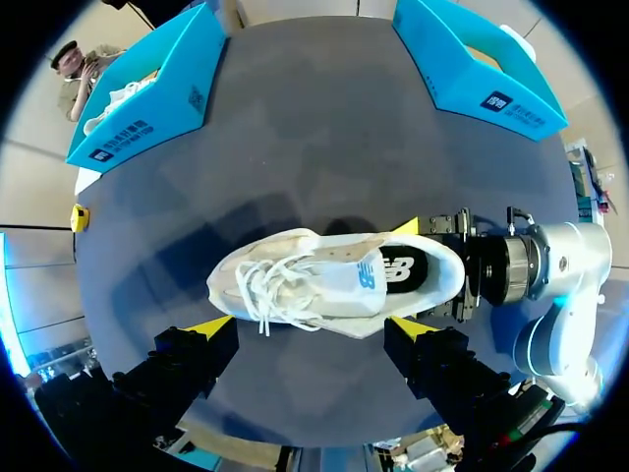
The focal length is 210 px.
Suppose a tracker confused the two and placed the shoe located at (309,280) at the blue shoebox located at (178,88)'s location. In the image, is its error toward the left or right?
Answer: left
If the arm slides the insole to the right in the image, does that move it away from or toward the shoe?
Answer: away from
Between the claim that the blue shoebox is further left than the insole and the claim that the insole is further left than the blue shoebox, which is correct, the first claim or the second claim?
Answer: the first claim
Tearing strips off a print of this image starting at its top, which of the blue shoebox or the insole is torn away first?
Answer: the blue shoebox
